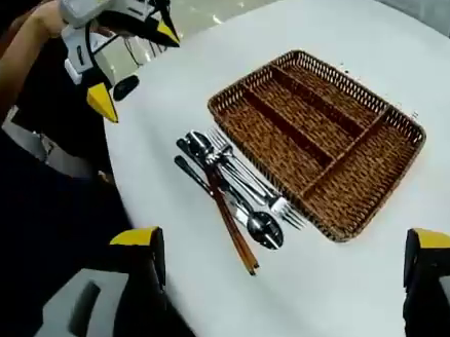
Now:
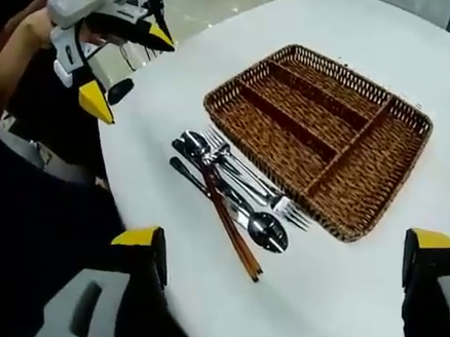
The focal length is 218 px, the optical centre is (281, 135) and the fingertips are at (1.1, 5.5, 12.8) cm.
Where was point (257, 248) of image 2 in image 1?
[254, 244]
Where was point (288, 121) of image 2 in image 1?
[288, 127]
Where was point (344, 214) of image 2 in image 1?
[336, 216]
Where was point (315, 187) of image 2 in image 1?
[311, 190]
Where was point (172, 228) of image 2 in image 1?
[174, 224]
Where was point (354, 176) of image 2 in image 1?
[348, 181]
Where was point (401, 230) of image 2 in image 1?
[392, 233]
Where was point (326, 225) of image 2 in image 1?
[319, 226]
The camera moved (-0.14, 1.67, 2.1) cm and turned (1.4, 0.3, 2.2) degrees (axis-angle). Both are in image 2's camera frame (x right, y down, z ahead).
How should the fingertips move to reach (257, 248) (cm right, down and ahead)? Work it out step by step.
In image 1: (254, 244)
Lens distortion: too large to triangulate
Depth ≈ 27.2 cm
Right of the camera ≈ -3.4 cm
Down from the camera ≈ 15.7 cm
Offset = (right, down, depth) − fingertips = (-3.4, 15.7, 27.2) − (1.1, 5.5, 12.8) = (-4.5, 10.2, 14.4) cm
Between the fingers? no
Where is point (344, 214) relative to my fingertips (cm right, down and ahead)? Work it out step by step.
In image 1: (336, 216)
Lens distortion: small
With the camera's turn undone = (336, 216) rotated by (-1.4, -0.3, -2.2) degrees = (338, 220)
Parallax in x = 338 − 344 = -6 px, too small to triangulate
Depth ≈ 28.7 cm
Right of the camera ≈ 8.9 cm
Down from the camera ≈ 11.2 cm
Offset = (right, down, depth) − fingertips = (8.9, 11.2, 28.7) − (1.1, 5.5, 12.8) = (7.8, 5.7, 15.9) cm
Between the fingers? no
